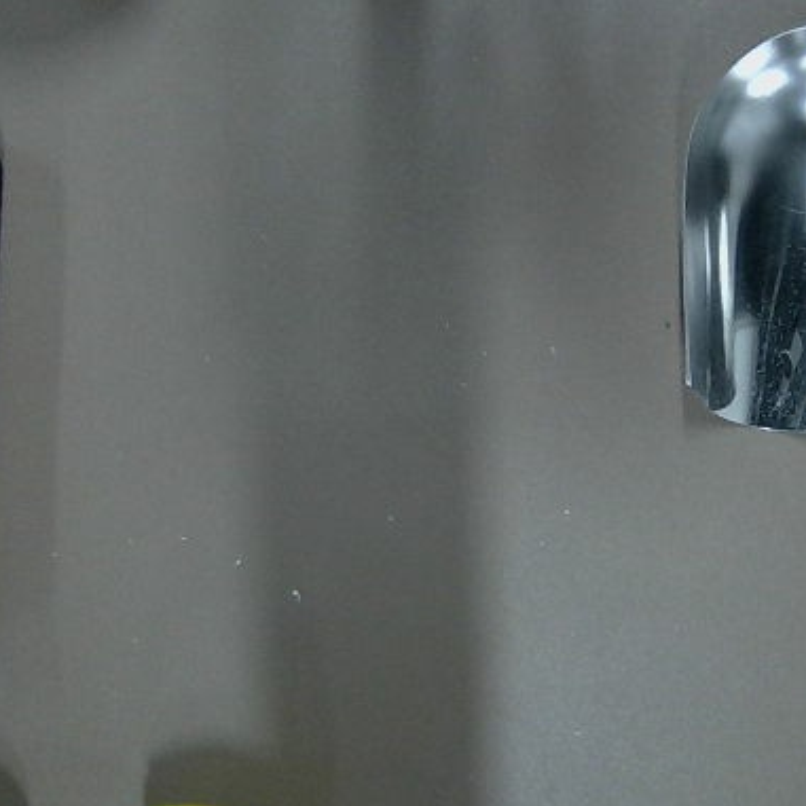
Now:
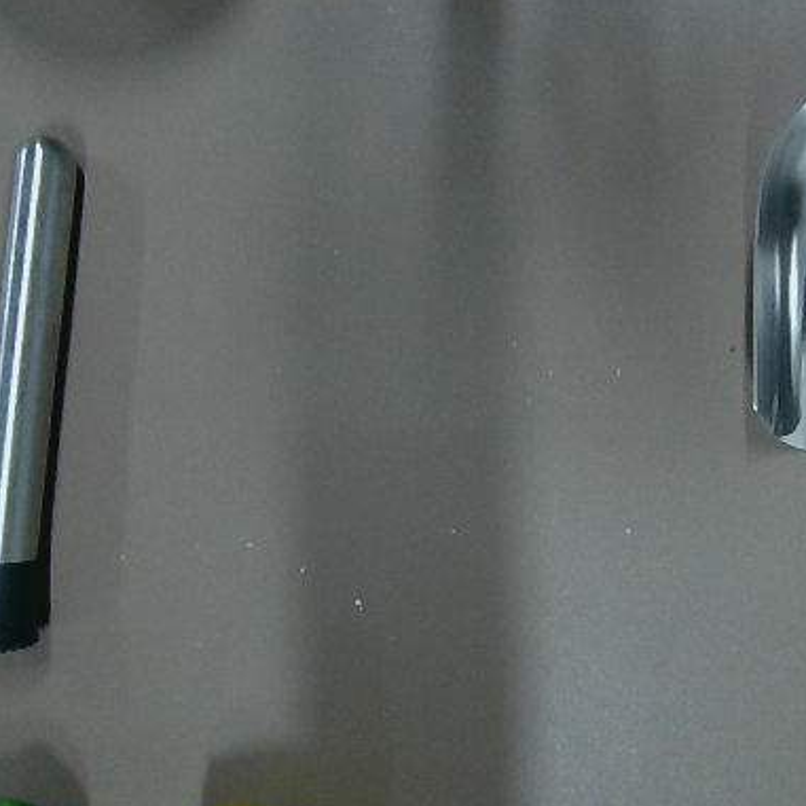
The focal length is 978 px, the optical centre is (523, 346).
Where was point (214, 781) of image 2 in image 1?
[155, 781]
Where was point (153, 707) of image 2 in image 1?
[90, 707]
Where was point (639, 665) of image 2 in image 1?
[582, 646]
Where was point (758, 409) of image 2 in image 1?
[692, 384]
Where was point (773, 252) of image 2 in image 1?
[702, 225]
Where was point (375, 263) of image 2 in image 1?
[303, 247]
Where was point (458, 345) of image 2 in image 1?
[389, 329]
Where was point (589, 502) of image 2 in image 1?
[527, 484]
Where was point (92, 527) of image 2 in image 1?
[21, 526]
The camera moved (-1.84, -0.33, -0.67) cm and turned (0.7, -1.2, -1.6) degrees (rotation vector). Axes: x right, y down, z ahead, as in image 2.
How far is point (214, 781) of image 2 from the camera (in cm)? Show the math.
Same point in image 1: (155, 781)
Lens distortion: small
With the camera's turn undone = (155, 781) rotated by (-0.7, 1.2, 1.6) degrees = (164, 782)
Disparity in x = 164 - 214 = -50 px
Pixels from centre = 164 - 523 = -359 px
Depth = (focal length · move right - pixels from centre · move ahead) / disparity = (978 · (-1.84) - (-359) · (-0.67)) / (-50) = (-1799.52 - 240.53) / (-50) = -2040.05 / (-50) = 40.8 cm
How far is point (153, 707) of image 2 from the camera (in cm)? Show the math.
Same point in image 1: (90, 707)
Lens distortion: small
With the camera's turn undone = (90, 707) rotated by (-0.7, 1.2, 1.6) degrees = (102, 705)
Disparity in x = 102 - 153 = -51 px
Pixels from centre = 102 - 523 = -421 px
Depth = (focal length · move right - pixels from centre · move ahead) / disparity = (978 · (-1.84) - (-421) · (-0.67)) / (-51) = (-1799.52 - 282.07) / (-51) = -2081.59 / (-51) = 40.8 cm
